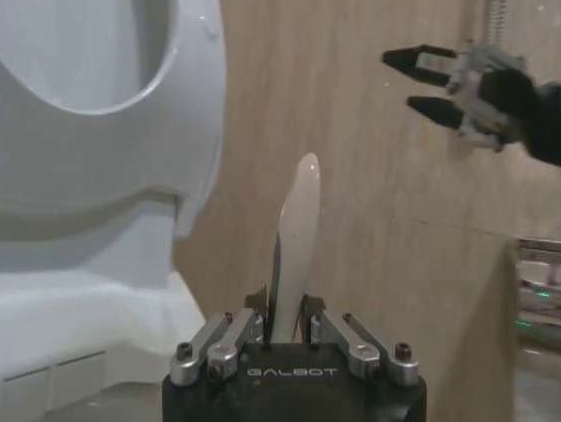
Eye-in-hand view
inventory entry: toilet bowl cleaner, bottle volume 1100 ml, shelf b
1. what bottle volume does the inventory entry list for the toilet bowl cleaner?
the entry lists a bottle volume of 1100 ml.
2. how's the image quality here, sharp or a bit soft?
it's a bit soft and grainy, with fine detail looking blurry.
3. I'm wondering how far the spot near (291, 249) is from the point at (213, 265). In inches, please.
22.6
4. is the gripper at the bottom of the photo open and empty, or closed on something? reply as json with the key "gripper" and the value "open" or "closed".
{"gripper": "closed"}
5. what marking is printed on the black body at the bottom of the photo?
the word "galbot" in light capital letters
